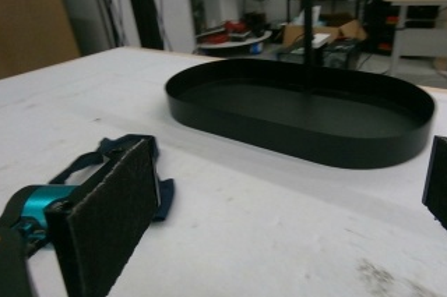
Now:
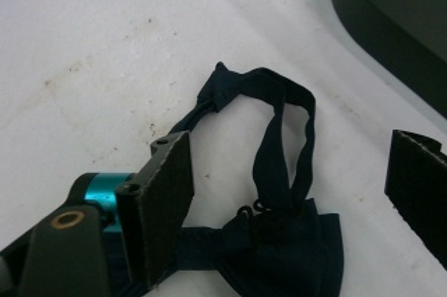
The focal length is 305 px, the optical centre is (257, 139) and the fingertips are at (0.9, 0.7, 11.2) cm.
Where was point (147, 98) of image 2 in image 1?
[56, 169]
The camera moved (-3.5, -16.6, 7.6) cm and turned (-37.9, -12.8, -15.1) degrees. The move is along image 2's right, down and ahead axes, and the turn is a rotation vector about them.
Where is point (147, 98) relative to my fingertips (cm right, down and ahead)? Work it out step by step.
Same point in image 1: (56, 169)
Lens distortion: small
Without the rotation = (56, 169) rotated by (37.9, 12.8, 15.1) degrees = (139, -97)
Disparity in y = -97 - 98 = -195 px
Pixels from centre = -97 - 139 = -236 px
Depth = (focal length * move down - pixels from centre * move ahead) / disparity = (305 * (-16.6) - (-236) * 7.6) / (-195) = (-5063 - (-1793.6)) / (-195) = -3269.4 / (-195) = 16.8 cm
Right of the camera = (x - centre x) * depth / focal length = (147 - 257) * 16.8 / 305 = -6.1 cm
Down from the camera = (y - centre y) * depth / focal length = (98 - 139) * 16.8 / 305 = -2.3 cm
Offset = (right, down, depth) - fingertips = (-6.1, -2.3, 16.8) - (0.9, 0.7, 11.2) = (-7.0, -3.0, 5.6) cm
Between the fingers? no
